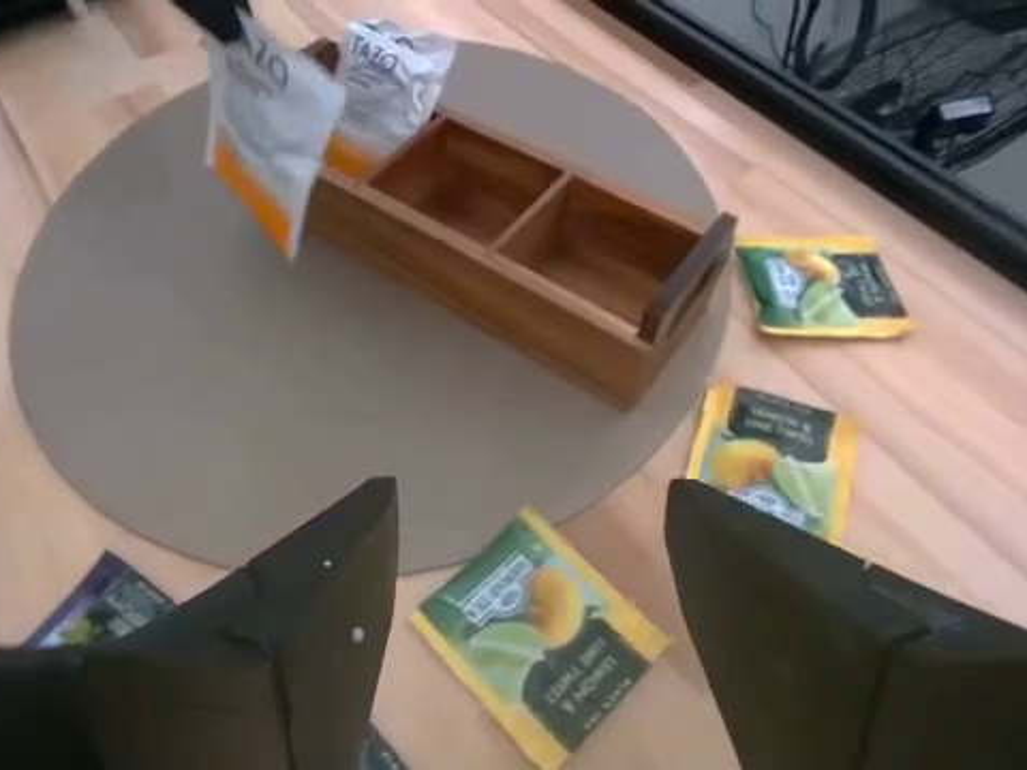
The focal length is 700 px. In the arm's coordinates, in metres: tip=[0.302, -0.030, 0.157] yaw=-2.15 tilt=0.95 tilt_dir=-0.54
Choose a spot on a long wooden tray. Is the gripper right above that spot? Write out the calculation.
Long wooden tray: at (525, 240)
Where the gripper would land: (527, 701)
Offset right in the image ≈ 0.005 m
Offset up in the image ≈ 0.193 m
Image right, in the arm's axes = (cos(yaw), sin(yaw)) = (cos(-2.15), sin(-2.15)) = (-0.547, -0.837)
Image up, in the arm's axes = (-sin(yaw), cos(yaw)) = (0.837, -0.547)
Move = offset right × image right + offset up × image up = 0.005 × (-0.547, -0.837) + 0.193 × (0.837, -0.547) = (0.159, -0.110) m
Target = tip + move = (0.302, -0.030) + (0.159, -0.110) = (0.461, -0.140) m
Length of the move = √(0.159² + (-0.110)²) = 0.193 m
Lined up (within 0.02 m)? 0.193 ≥ 0.02, so no
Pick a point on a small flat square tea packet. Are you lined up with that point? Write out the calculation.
Small flat square tea packet: at (264, 133)
Where the gripper would land: (527, 701)
Offset right in the image ≈ -0.094 m
Offset up in the image ≈ 0.178 m
Image right, in the arm's axes = (cos(yaw), sin(yaw)) = (cos(-2.15), sin(-2.15)) = (-0.547, -0.837)
Image up, in the arm's axes = (-sin(yaw), cos(yaw)) = (0.837, -0.547)
Move = offset right × image right + offset up × image up = -0.094 × (-0.547, -0.837) + 0.178 × (0.837, -0.547) = (0.200, -0.019) m
Target = tip + move = (0.302, -0.030) + (0.200, -0.019) = (0.502, -0.049) m
Length of the move = √(0.200² + (-0.019)²) = 0.201 m
Lined up (within 0.02 m)? 0.201 ≥ 0.02, so no
